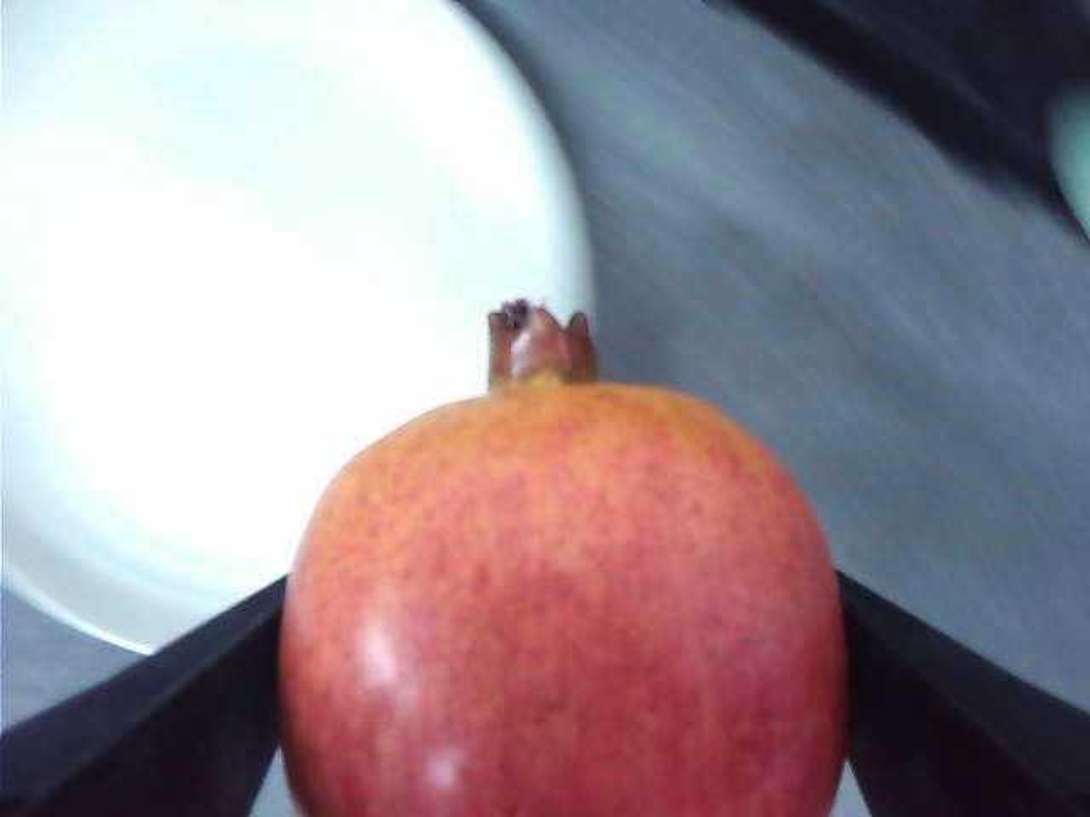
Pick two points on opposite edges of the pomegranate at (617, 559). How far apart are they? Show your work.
Real size ≈ 7.0 cm
Opposite edges: (297, 559), (830, 559)
Size in pixels = 830 − 297 = 533 px
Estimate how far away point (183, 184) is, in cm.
23.3
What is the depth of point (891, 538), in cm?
21.4
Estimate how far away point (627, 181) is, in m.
0.220
